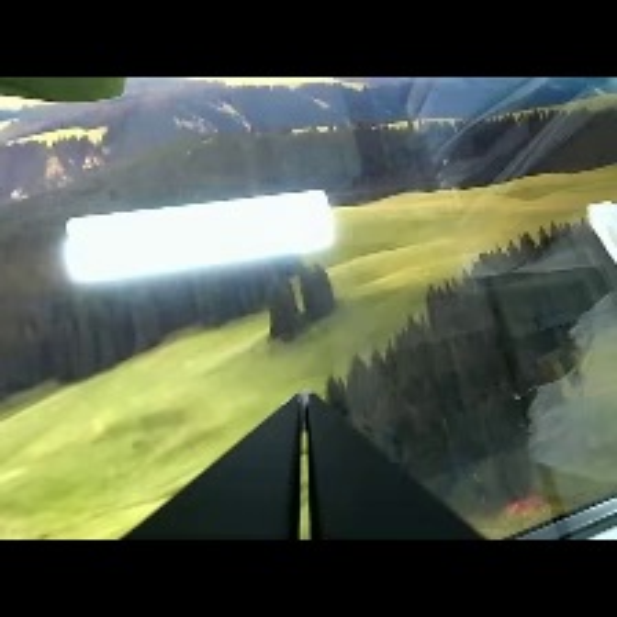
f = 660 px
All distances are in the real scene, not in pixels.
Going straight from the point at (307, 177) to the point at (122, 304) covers 8 inches.
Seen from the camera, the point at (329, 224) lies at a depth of 24 inches.
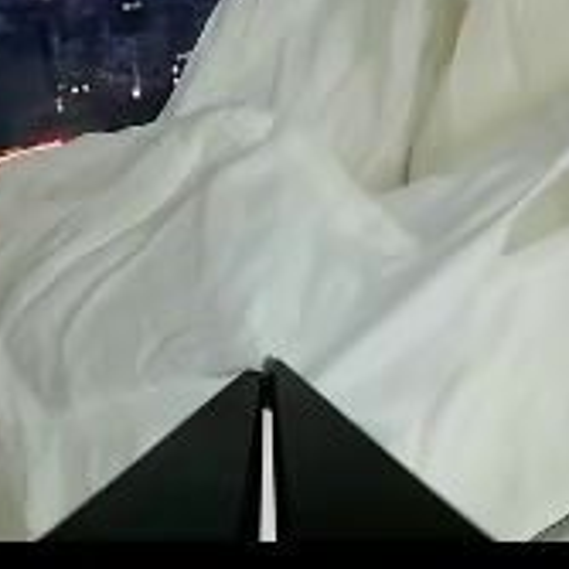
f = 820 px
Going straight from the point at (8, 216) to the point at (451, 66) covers 8 inches.
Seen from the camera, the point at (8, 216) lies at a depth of 12 inches.
